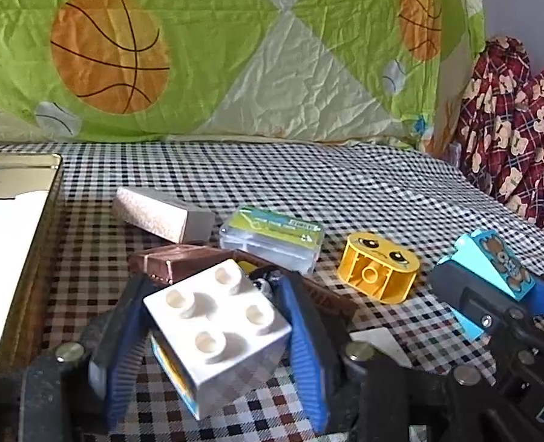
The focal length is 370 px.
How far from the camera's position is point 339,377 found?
0.257ft

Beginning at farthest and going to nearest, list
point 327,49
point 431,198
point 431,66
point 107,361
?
point 431,66
point 327,49
point 431,198
point 107,361

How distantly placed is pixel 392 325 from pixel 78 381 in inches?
8.70

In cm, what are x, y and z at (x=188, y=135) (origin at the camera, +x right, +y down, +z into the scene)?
(-11.5, -12.0, 49.7)

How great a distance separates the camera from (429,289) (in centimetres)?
29.3

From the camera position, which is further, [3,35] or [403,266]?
[3,35]

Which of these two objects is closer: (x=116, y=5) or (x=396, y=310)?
(x=396, y=310)

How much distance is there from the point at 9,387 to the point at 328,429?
73 mm

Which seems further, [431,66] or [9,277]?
[431,66]

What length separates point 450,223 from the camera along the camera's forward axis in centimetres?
42.7

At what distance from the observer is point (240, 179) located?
1.416 ft

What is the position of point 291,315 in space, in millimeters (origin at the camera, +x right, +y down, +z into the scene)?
(6, 27, 102)

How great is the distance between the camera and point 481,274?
0.144 m

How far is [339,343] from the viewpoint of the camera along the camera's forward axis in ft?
0.289

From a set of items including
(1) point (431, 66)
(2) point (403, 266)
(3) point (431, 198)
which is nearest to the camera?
(2) point (403, 266)

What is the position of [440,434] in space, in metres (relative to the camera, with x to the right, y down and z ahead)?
(0.039, 0.048, 0.067)

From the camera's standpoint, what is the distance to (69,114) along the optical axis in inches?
15.82

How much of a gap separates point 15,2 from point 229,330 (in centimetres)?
43.3

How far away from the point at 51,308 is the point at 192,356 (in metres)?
0.155

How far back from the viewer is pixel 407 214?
42.9 centimetres

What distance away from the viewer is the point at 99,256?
0.251 meters

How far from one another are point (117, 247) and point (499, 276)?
253 millimetres

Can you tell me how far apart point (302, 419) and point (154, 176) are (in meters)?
0.310
